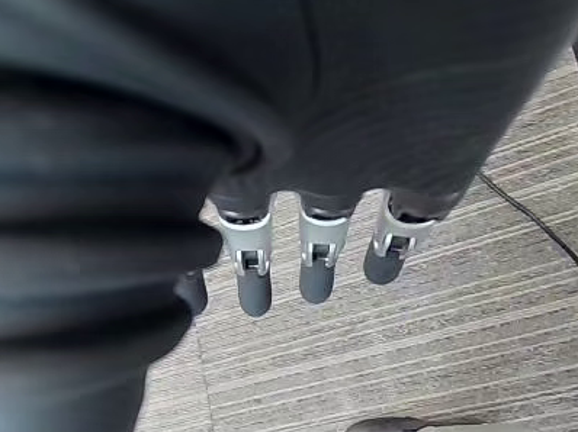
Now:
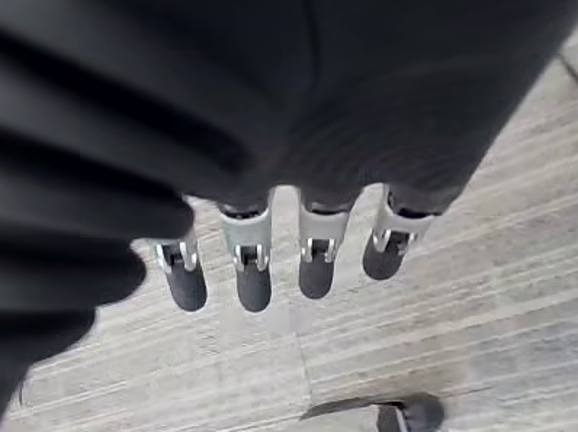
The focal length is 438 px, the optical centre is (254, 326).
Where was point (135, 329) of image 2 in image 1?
hidden
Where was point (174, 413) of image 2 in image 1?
out of view
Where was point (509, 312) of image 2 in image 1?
[384, 348]
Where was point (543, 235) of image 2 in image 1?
[415, 282]
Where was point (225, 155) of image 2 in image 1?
on the gripper
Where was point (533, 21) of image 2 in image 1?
on the gripper
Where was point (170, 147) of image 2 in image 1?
on the gripper
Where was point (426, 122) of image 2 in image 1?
on the gripper
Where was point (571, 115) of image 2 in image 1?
hidden
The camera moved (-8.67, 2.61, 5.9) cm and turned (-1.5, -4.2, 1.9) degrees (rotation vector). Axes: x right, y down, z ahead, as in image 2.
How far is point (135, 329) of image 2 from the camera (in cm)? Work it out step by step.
In image 1: hidden, so can't triangulate
Depth by eye ≈ 70.0 cm
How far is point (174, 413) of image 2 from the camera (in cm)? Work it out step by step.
In image 1: out of view, so can't triangulate
Depth by eye ≈ 67.1 cm
